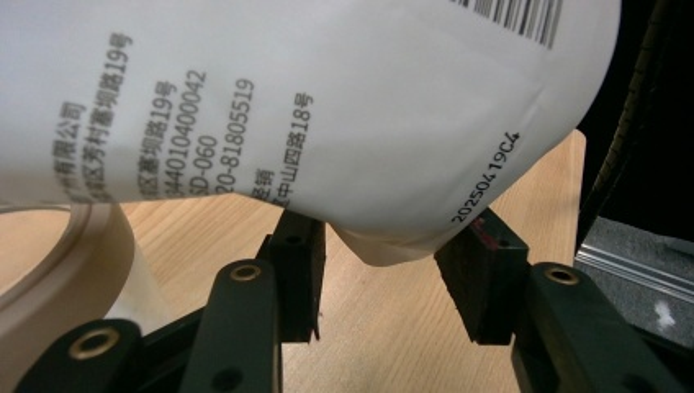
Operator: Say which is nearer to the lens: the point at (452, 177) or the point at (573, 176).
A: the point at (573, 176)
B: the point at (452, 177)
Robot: B
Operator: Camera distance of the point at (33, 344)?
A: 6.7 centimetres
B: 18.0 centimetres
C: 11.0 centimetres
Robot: A
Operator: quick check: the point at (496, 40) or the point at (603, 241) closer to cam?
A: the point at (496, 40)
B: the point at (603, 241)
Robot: A
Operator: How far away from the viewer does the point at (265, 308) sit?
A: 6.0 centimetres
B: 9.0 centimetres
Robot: A
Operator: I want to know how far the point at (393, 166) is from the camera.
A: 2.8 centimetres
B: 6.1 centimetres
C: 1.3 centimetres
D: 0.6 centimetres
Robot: B
